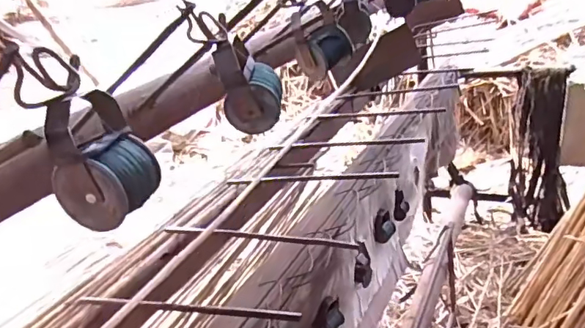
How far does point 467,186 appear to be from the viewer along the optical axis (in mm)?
2015

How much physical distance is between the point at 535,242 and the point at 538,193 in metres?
0.201

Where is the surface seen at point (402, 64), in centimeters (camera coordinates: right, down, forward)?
(26.6, -23.6, 121.2)

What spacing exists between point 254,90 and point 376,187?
2.570 ft

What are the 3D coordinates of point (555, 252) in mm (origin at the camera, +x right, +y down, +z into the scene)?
(830, 278, 1527)

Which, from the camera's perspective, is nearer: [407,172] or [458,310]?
[407,172]

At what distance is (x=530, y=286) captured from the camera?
1593 millimetres

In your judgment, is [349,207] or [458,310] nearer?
[349,207]

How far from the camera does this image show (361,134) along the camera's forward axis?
137.0cm

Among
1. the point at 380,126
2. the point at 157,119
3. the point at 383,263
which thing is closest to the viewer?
the point at 157,119

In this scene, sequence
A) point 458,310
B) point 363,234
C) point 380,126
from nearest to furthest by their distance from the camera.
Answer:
1. point 363,234
2. point 380,126
3. point 458,310

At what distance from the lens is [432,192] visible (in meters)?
2.256

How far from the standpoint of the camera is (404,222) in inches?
54.12

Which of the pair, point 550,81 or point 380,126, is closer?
point 380,126

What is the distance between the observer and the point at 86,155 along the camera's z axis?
293mm

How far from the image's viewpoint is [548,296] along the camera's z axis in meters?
1.505

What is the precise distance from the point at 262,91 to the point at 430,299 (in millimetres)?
1063

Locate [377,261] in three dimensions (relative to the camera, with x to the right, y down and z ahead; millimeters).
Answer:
(207, 235, 1189)

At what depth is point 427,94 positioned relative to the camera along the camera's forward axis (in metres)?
1.490

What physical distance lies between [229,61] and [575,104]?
172.3cm

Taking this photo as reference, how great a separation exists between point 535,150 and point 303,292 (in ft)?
4.662

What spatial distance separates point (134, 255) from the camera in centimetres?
70.0

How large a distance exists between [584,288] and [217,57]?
55.88 inches
